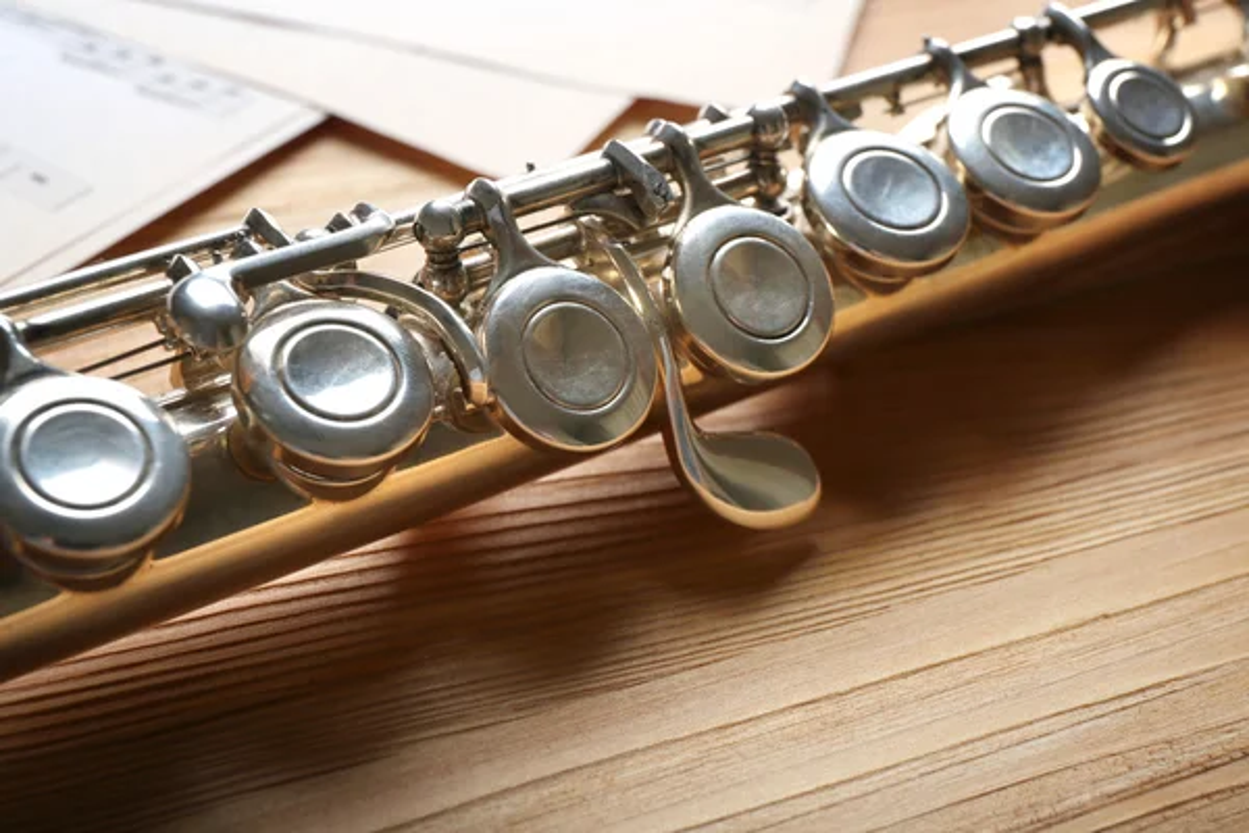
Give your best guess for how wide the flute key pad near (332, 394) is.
0.6 in.
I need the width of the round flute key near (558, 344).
0.5 in.
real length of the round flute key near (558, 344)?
1.0 in.
